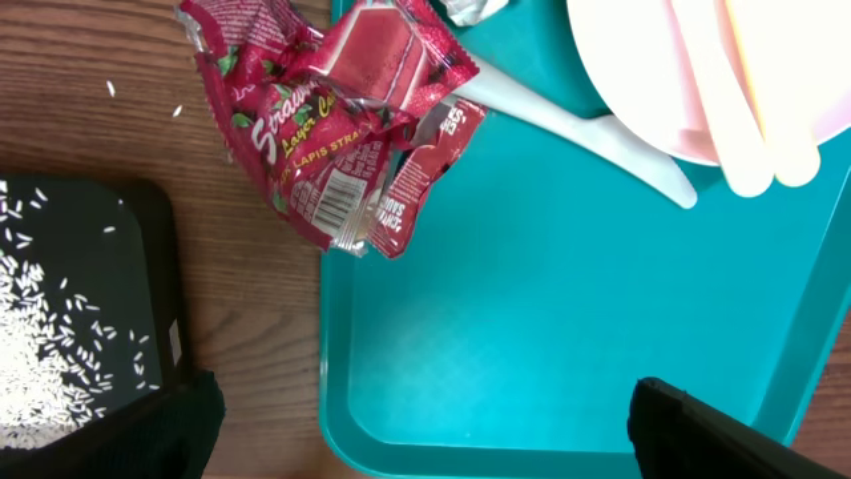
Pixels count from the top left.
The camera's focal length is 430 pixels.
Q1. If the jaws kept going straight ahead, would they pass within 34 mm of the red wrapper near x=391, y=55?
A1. no

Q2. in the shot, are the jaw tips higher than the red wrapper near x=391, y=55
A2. no

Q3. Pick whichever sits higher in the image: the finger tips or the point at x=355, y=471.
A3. the finger tips

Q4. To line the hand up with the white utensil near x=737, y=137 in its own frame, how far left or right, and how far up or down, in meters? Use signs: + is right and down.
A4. 0.145, -0.027

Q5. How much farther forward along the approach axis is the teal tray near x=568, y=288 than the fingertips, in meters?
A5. 0.143

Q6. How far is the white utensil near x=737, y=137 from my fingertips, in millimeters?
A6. 197

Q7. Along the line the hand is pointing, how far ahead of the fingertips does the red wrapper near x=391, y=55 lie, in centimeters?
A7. 12.4

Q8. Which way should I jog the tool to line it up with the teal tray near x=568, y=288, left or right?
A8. right

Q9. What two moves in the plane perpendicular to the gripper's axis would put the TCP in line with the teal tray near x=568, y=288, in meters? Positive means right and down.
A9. 0.083, 0.063

